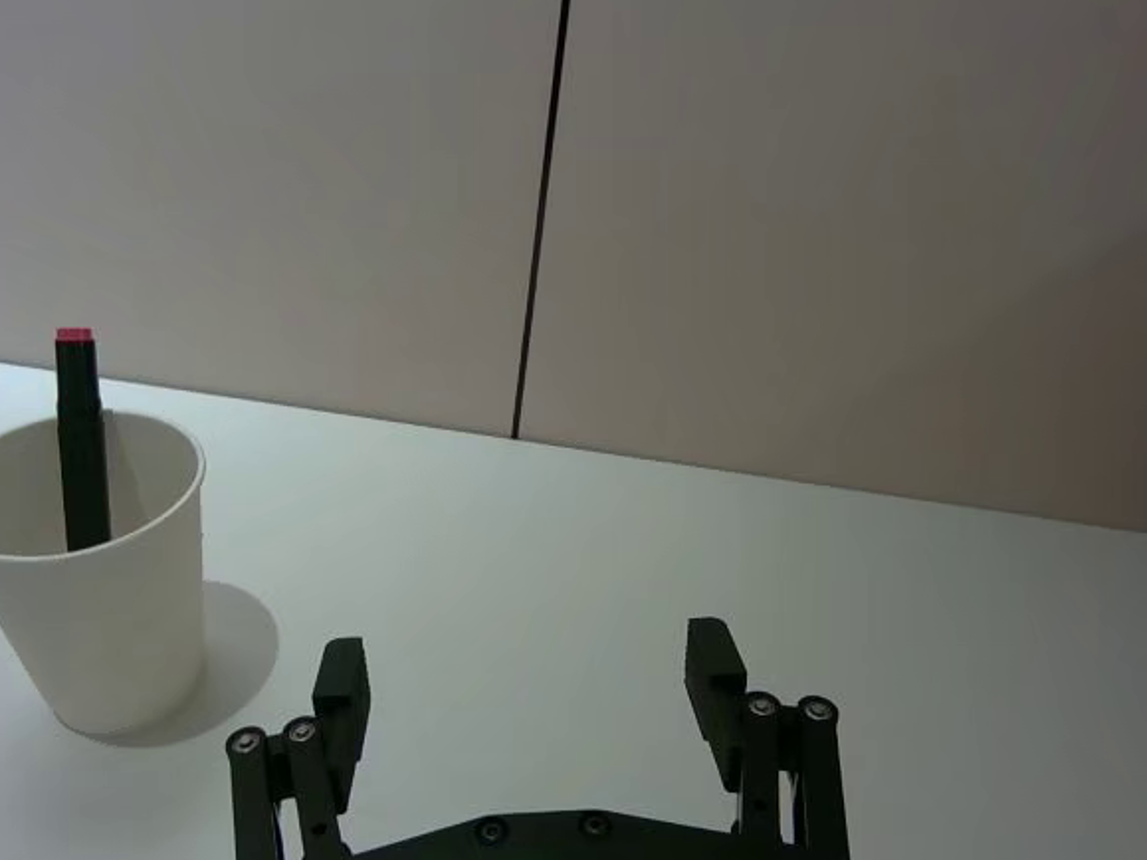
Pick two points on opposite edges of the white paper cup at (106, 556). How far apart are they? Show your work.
Physical span ~ 7.9 cm
Endpoints: (3, 625), (198, 497)
Span in the image = sqrt((198 - 3)**2 + (625 - 497)**2) = 233 px
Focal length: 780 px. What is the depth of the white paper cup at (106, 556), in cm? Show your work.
Distance = focal length * physical span / span in the image = 780 * 7.9 / 233 = 26.4 cm
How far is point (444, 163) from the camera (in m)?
0.428
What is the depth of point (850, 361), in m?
0.458
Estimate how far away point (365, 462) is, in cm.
49.4
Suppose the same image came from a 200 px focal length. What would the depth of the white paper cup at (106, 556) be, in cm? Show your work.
Distance = focal length * physical span / span in the image = 200 * 7.9 / 233 = 6.8 cm
